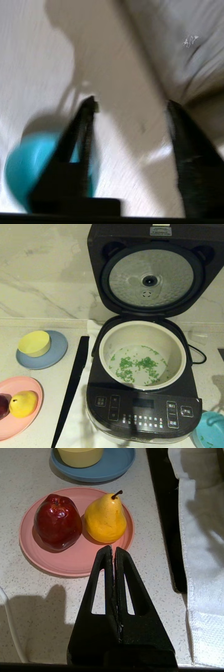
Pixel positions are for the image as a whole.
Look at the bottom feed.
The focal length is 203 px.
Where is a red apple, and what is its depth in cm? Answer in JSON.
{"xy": [57, 525], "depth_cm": 28.8}
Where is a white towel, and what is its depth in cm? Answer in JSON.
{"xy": [221, 578], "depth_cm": 31.5}
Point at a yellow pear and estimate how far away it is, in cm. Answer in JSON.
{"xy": [105, 518], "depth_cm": 30.3}
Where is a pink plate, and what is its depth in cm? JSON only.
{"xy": [53, 563], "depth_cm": 33.1}
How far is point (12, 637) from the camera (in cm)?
27.5
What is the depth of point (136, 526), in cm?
38.5
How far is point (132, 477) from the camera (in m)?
0.461
